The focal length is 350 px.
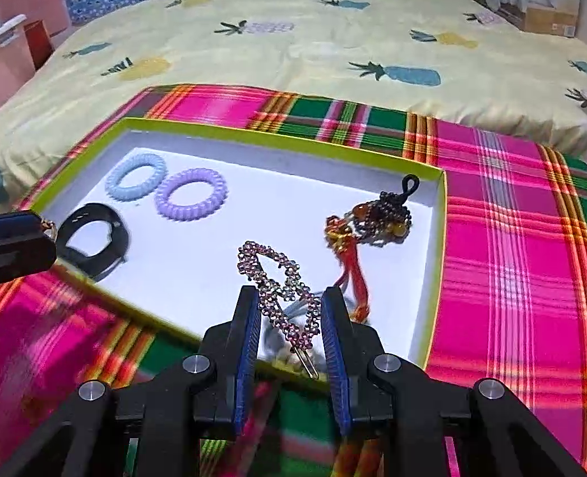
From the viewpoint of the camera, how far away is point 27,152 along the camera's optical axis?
444mm

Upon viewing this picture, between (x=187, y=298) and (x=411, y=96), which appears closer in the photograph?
(x=187, y=298)

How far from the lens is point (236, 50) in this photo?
0.63m

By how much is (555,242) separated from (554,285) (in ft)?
0.13

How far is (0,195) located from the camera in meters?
0.45

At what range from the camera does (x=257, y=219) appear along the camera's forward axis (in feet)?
0.76

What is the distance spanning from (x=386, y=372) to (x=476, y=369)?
0.12 m

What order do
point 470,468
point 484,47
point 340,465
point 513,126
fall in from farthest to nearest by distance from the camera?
point 484,47 > point 513,126 > point 340,465 > point 470,468

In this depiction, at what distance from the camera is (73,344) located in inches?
6.83

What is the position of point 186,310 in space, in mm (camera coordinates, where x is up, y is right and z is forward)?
(-42, -61, 189)

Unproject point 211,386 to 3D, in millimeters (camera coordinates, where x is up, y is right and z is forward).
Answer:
(-36, -19, 76)

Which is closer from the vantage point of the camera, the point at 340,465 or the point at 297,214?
the point at 340,465

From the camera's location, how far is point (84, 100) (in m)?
0.53

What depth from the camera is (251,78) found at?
0.53m

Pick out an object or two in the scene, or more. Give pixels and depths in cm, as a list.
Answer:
- rhinestone hair clip (274, 283): 13.5 cm
- yellow pineapple cover (346, 42): 65.7 cm
- pink-and-green plaid cloth (525, 261): 19.8 cm

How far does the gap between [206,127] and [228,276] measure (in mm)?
127

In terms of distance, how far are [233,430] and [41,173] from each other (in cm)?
56.7

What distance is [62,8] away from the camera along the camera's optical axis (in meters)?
0.95
